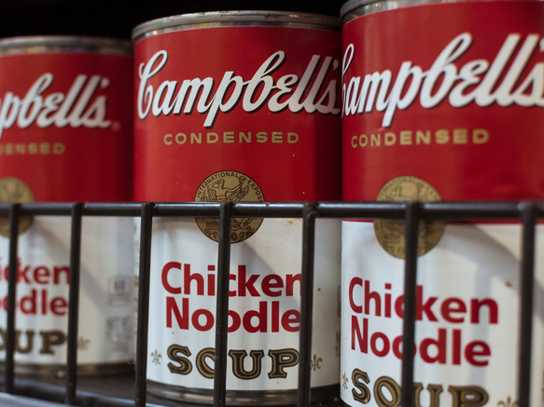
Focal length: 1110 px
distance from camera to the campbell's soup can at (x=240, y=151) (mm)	293
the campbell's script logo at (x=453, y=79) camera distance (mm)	264
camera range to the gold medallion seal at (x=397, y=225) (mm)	270
